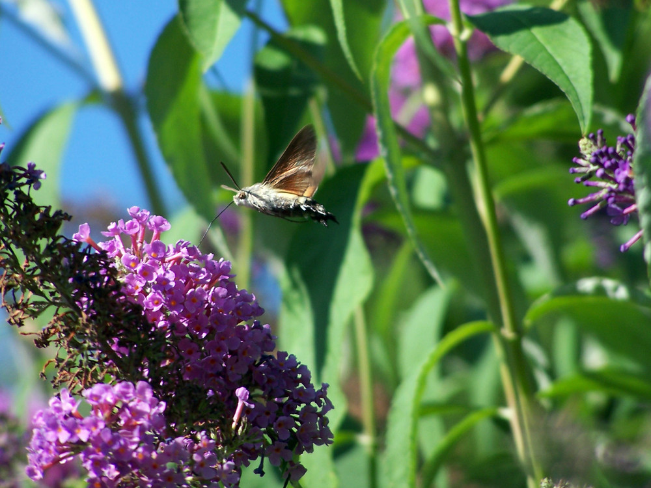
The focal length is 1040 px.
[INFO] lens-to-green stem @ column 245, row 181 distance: 48.7 cm
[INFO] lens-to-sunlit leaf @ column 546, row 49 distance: 34.4 cm
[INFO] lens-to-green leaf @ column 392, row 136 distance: 36.1 cm
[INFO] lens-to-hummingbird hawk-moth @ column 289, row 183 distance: 38.6 cm
